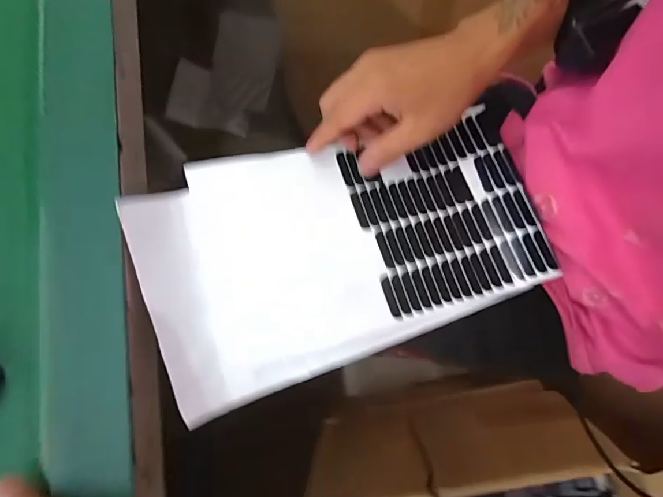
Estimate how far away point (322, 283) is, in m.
0.319
